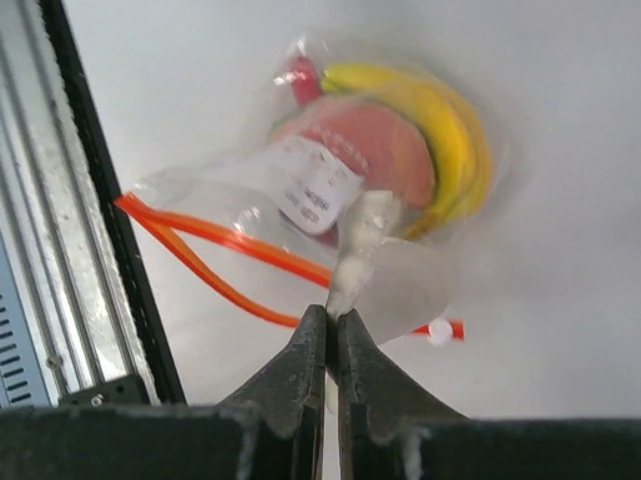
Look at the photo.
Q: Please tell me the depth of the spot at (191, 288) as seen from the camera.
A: ~441 mm
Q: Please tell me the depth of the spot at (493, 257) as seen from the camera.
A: ~451 mm
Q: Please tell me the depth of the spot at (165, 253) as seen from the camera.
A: ~444 mm
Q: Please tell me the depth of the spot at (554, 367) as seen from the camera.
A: ~440 mm
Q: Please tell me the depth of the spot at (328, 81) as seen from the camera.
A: ~406 mm
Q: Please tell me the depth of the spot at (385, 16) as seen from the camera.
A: ~478 mm
